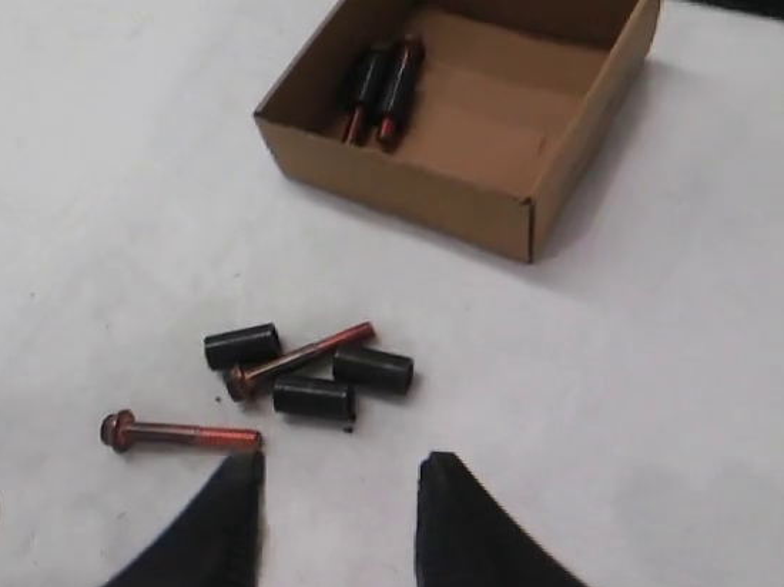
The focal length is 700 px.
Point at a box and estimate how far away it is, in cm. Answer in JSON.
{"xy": [451, 193], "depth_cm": 31.1}
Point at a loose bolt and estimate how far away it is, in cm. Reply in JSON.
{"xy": [181, 432], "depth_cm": 31.7}
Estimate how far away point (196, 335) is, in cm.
35.0
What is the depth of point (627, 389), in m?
0.294
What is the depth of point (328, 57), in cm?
37.5
